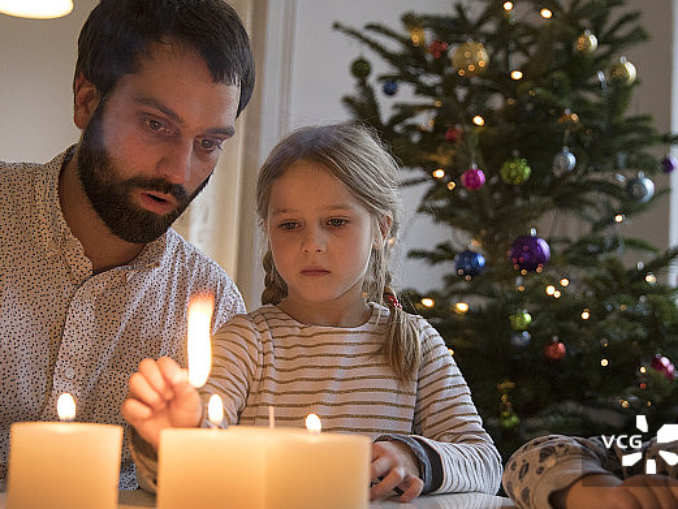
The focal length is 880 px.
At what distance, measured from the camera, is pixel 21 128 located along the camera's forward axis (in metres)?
1.04

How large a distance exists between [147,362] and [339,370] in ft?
1.81

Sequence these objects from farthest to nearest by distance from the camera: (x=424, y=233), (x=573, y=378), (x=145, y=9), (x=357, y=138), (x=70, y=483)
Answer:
(x=424, y=233) > (x=573, y=378) > (x=357, y=138) > (x=145, y=9) > (x=70, y=483)

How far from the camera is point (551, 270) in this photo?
194 cm

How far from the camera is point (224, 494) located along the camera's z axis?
1.70 feet

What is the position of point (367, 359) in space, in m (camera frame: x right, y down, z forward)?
(0.04, 0.14, 1.17)

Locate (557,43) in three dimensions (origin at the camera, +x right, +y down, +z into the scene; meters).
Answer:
(0.49, -0.47, 1.98)

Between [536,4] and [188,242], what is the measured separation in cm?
113

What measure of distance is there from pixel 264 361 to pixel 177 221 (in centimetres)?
28

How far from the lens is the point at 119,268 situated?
117cm

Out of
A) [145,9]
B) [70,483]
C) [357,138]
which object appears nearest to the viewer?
[70,483]

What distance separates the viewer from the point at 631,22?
6.53 ft

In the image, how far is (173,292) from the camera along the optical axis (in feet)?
4.01

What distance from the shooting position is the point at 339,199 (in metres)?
1.20

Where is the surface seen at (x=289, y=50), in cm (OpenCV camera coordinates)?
(-11, -46, 201)

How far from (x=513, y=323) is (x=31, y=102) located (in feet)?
3.44

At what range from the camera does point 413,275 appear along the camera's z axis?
2526 millimetres

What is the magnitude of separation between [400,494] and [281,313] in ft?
1.36

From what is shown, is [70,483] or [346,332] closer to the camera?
[70,483]

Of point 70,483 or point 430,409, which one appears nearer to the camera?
point 70,483

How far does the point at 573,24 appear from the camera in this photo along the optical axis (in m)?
1.93

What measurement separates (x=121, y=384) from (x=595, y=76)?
130cm

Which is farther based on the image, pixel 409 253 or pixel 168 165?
pixel 409 253
